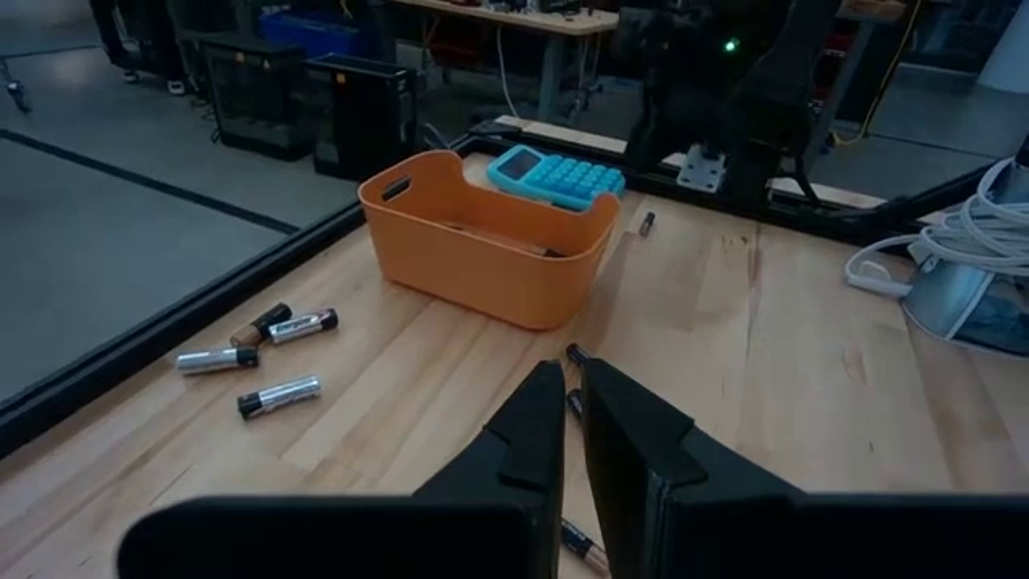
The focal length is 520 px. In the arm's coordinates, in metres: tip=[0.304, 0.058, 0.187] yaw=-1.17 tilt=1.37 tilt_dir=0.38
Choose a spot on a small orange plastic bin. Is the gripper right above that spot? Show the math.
Small orange plastic bin: pixel (499, 251)
Going straight down, the gripper lands: below the picture
Offset right in the picture ≈ -0.012 m
Offset up in the picture ≈ 0.255 m
Picture right, in the arm's axes = (cos(yaw), sin(yaw)) = (cos(-1.17), sin(-1.17)) = (0.390, -0.921)
Picture up, in the arm's axes = (-sin(yaw), cos(yaw)) = (0.921, 0.390)
Move = offset right * picture right + offset up * picture up = -0.012 * (0.390, -0.921) + 0.255 * (0.921, 0.390) = (0.230, 0.111) m
Target = tip + move = (0.304, 0.058) + (0.230, 0.111) = (0.534, 0.169) m
Distance to move = sqrt(0.230^2 + 0.111^2) = 0.255 m
Lined up (within 0.02 m)? 0.255 >= 0.02, so no
